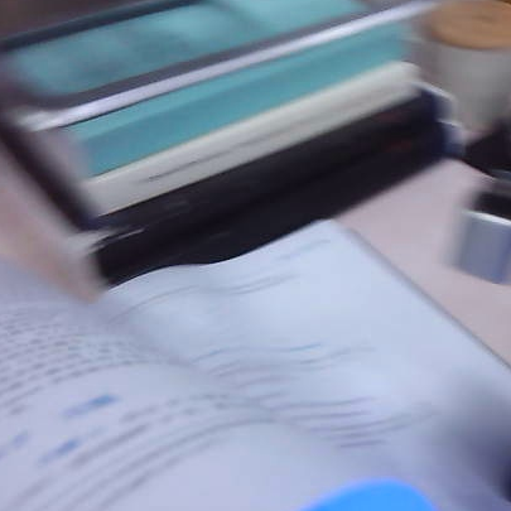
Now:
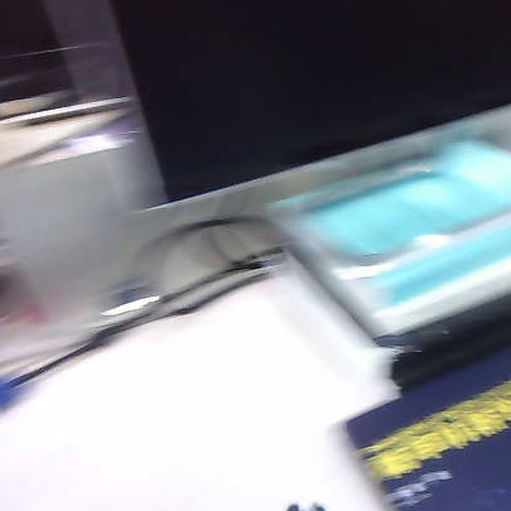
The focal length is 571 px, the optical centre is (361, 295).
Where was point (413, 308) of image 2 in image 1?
[140, 171]
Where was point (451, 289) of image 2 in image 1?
[197, 144]
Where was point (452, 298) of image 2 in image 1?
[201, 156]
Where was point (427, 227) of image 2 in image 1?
[163, 61]
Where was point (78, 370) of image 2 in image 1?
out of view
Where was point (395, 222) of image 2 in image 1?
[120, 57]
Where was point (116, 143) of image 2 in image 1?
out of view
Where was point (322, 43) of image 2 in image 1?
out of view
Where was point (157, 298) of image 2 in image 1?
out of view
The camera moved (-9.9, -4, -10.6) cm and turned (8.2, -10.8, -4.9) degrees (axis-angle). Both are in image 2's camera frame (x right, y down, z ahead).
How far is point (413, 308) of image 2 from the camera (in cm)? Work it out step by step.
Match in image 1: (140, 171)
Lens distortion: small
With the camera's turn undone = (140, 171) rotated by (-8.2, 10.8, 4.9) degrees = (267, 246)
Shift in x = 267 - 413 = -146 px
Pixels from centre = 267 - 361 = -94 px
Depth = (focal length · move right - pixels from centre · move ahead) / shift = (571 · (-9.9) - (-94) · (-10.6)) / (-146) = (-5652.9 - 996.4) / (-146) = -6649.3 / (-146) = 45.5 cm
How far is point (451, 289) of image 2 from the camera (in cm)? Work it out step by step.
Match in image 1: (197, 144)
Lens distortion: small
With the camera's turn undone = (197, 144) rotated by (-8.2, 10.8, 4.9) degrees = (321, 224)
Shift in x = 321 - 451 = -130 px
Pixels from centre = 321 - 361 = -40 px
Depth = (focal length · move right - pixels from centre · move ahead) / shift = (571 · (-9.9) - (-40) · (-10.6)) / (-130) = (-5652.9 - 424) / (-130) = -6076.9 / (-130) = 46.7 cm
